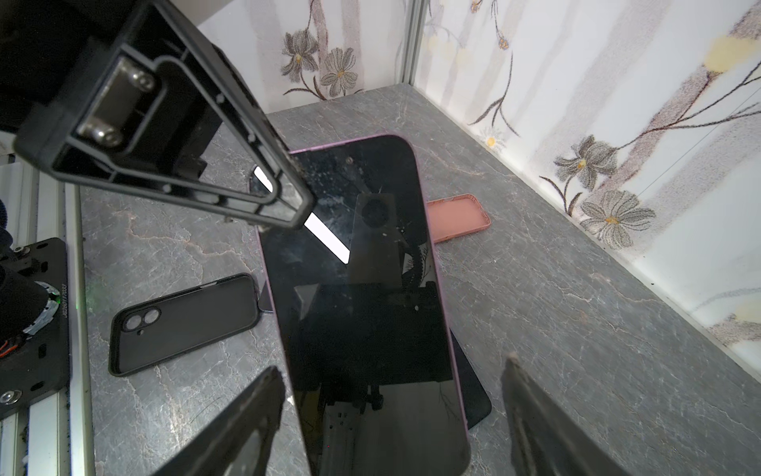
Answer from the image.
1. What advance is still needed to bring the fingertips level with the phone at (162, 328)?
175 mm.
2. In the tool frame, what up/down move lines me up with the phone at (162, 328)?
Down by 155 mm.
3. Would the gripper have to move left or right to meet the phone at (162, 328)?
Left.
